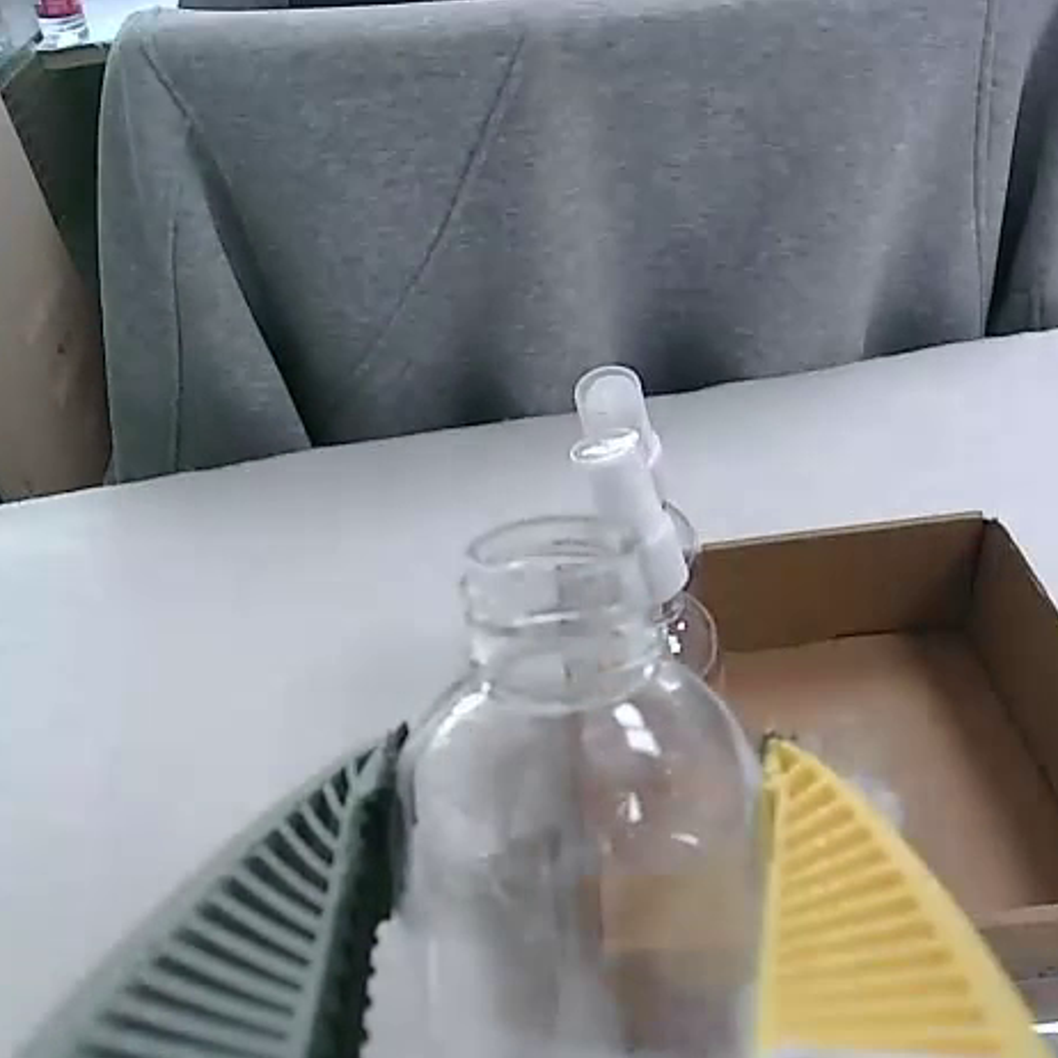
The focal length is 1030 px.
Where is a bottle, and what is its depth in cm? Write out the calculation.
Location: (582, 889)
Edge pixels: (404, 806), (756, 806)
Apparent size = 756 - 404 = 352 px
Physical size ≈ 3.8 cm
Depth = focal length × physical size / apparent size = 1030 × 3.8 / 352 = 11.1 cm
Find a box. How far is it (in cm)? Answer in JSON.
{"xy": [908, 649], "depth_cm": 39.6}
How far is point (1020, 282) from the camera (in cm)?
55.3
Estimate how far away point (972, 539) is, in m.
0.375
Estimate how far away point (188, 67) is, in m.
0.453
